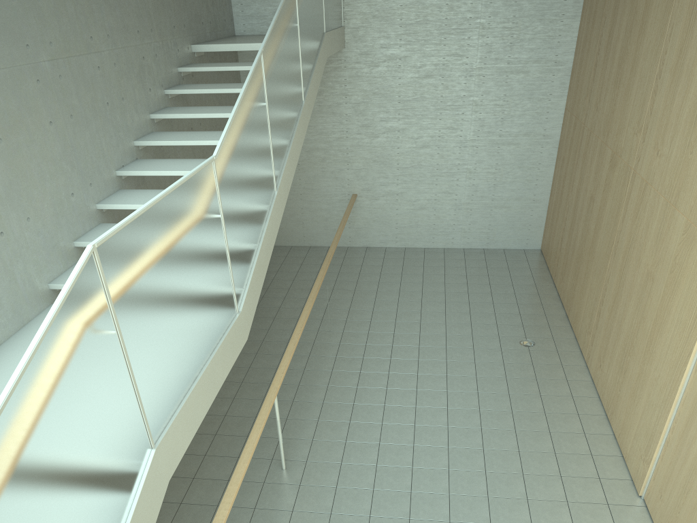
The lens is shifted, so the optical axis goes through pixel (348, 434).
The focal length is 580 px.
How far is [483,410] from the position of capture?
5.88 meters

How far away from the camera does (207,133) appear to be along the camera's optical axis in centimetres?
577

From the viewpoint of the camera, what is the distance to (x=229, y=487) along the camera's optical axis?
3791mm

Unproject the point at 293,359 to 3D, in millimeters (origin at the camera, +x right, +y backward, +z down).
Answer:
(-654, -6814, -881)

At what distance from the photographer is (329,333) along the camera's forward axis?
24.0 feet

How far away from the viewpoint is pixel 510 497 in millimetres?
4863

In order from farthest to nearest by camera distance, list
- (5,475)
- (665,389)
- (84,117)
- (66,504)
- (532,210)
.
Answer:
(532,210)
(84,117)
(665,389)
(66,504)
(5,475)

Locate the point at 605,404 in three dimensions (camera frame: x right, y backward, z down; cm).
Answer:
(257, -579, -31)

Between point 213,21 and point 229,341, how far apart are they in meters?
5.88

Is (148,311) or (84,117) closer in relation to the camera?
(148,311)

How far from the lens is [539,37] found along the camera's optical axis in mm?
7785

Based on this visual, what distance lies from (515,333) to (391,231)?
11.4ft

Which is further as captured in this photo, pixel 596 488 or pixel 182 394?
pixel 596 488

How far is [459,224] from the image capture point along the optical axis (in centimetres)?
938

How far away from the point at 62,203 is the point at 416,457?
11.8 feet

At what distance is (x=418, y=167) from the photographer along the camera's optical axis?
8.95 meters

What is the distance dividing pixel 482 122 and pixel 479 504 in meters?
6.37

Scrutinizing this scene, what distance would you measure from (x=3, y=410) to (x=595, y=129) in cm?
713

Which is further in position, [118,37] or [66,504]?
[118,37]

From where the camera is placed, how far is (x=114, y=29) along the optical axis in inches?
201

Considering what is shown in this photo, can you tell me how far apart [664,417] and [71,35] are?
215 inches

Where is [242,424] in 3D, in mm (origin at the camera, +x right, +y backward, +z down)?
(-1063, -5809, -101)

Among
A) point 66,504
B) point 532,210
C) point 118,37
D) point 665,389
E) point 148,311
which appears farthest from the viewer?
point 532,210
